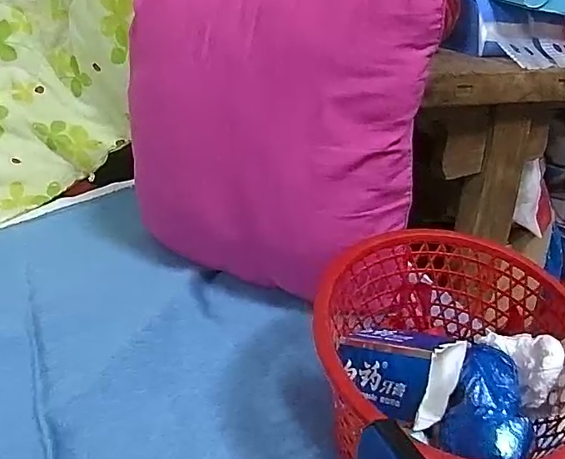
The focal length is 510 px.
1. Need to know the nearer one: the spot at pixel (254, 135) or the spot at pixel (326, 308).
The spot at pixel (326, 308)
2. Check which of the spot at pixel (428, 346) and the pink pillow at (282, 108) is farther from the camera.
The pink pillow at (282, 108)
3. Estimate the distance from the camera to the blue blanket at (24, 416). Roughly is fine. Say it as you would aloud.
Forty-two centimetres
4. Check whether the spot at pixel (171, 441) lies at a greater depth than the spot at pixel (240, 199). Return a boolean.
False
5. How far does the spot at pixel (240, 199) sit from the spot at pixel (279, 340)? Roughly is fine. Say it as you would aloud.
Fifteen centimetres
